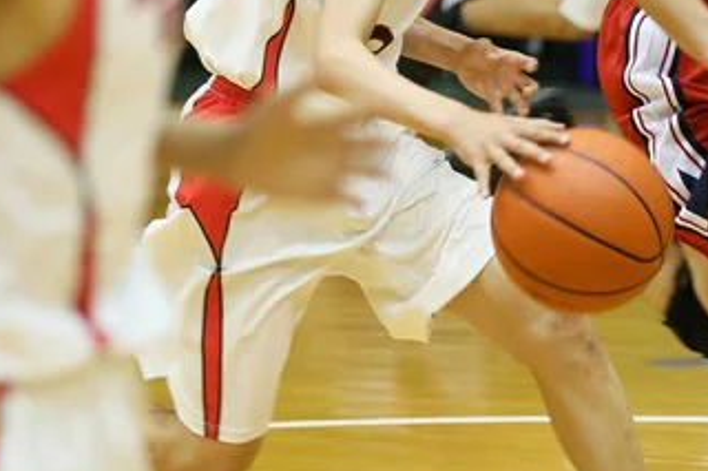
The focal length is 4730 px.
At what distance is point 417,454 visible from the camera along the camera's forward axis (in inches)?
423

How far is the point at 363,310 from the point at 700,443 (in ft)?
12.5

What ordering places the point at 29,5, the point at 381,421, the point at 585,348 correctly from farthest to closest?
the point at 381,421 > the point at 585,348 > the point at 29,5

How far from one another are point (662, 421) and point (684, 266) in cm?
149

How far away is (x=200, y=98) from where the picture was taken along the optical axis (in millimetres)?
8112

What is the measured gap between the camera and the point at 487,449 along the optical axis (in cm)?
1087

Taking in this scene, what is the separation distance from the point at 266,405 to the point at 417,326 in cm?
32

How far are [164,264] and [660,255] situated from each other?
1.13m

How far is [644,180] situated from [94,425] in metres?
3.09

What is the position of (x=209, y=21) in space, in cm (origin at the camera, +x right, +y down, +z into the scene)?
(-24, -36, 787)

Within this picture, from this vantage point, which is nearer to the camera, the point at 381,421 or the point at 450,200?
the point at 450,200

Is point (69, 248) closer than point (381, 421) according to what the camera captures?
Yes

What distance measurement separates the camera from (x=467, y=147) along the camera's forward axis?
260 inches

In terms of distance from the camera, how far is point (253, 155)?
14.8 ft

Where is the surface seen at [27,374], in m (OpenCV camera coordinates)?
(-0.28, 0.12, 4.11)

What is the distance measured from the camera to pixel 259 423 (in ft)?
26.7

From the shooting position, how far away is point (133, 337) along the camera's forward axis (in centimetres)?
426

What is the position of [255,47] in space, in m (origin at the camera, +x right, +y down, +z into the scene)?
(-0.16, -0.31, 7.84)

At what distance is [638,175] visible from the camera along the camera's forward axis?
23.5 feet

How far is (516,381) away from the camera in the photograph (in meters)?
12.4

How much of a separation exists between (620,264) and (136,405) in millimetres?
2808

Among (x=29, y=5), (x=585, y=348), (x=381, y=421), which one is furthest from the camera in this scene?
(x=381, y=421)

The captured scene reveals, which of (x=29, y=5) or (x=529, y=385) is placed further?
(x=529, y=385)
